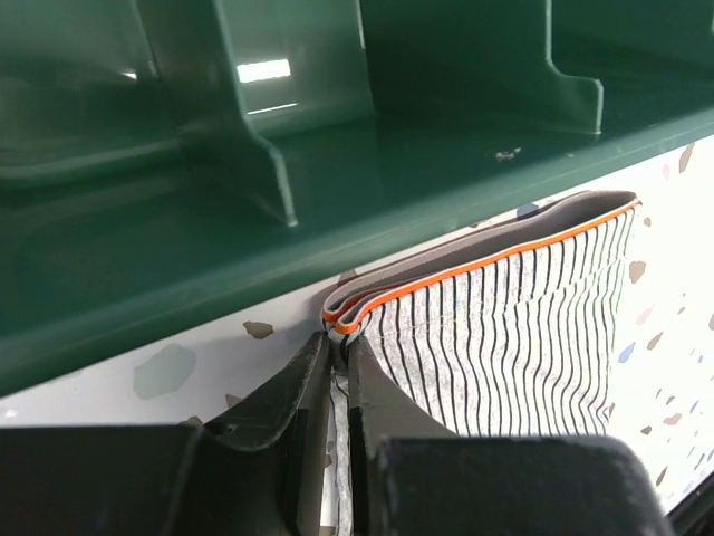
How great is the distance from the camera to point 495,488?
0.03 metres

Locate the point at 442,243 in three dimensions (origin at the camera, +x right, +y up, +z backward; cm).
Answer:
(3.0, 1.1, -16.9)

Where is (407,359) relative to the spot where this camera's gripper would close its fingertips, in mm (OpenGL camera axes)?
(25, -9, -20)

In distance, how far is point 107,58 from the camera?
10.1 cm

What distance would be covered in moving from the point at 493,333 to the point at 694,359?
0.815 feet

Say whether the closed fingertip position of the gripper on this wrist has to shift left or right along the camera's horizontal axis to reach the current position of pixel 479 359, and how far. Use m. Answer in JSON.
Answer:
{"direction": "right", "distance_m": 0.058}

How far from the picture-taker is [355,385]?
100 millimetres

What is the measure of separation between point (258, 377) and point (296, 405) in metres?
0.06

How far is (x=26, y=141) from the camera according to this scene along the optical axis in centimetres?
9.7

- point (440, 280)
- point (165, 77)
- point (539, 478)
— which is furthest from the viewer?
point (440, 280)

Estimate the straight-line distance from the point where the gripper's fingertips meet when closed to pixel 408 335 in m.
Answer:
0.03

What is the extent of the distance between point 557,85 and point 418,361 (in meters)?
0.12

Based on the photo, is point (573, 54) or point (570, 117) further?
point (573, 54)

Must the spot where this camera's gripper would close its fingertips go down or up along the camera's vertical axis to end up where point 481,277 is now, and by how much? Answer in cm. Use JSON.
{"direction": "up", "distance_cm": 2.2}

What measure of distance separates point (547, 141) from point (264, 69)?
0.08 m

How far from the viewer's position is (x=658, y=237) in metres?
0.25

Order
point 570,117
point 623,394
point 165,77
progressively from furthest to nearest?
1. point 623,394
2. point 165,77
3. point 570,117

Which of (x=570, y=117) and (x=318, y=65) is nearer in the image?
(x=570, y=117)

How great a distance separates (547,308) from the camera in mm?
197

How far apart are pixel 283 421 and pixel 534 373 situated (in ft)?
0.55

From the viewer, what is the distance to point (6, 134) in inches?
3.77

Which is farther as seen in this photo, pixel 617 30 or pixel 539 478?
pixel 617 30

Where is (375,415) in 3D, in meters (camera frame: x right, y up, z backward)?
(0.002, -0.026, -0.080)

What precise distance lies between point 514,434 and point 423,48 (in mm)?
185

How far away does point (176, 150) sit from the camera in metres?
0.11

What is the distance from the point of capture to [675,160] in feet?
0.78

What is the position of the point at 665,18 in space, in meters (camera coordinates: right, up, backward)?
(0.078, 0.066, -0.112)
